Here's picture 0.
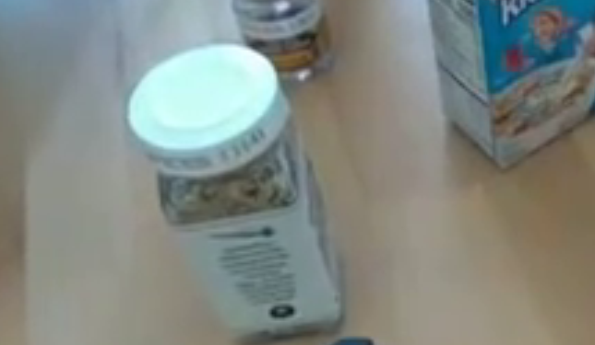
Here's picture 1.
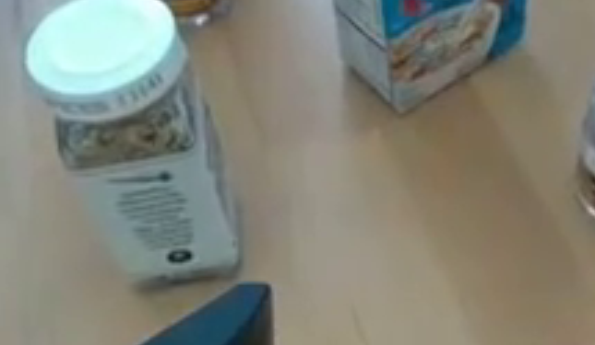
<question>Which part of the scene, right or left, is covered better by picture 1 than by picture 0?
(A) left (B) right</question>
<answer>B</answer>
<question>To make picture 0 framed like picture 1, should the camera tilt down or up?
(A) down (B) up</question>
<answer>A</answer>
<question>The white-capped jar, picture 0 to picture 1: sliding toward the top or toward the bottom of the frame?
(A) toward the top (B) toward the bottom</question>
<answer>A</answer>
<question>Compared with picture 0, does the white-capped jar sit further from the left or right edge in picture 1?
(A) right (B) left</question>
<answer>A</answer>
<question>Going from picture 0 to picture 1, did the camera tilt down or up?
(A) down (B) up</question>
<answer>A</answer>
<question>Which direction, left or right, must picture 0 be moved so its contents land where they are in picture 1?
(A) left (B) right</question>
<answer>A</answer>
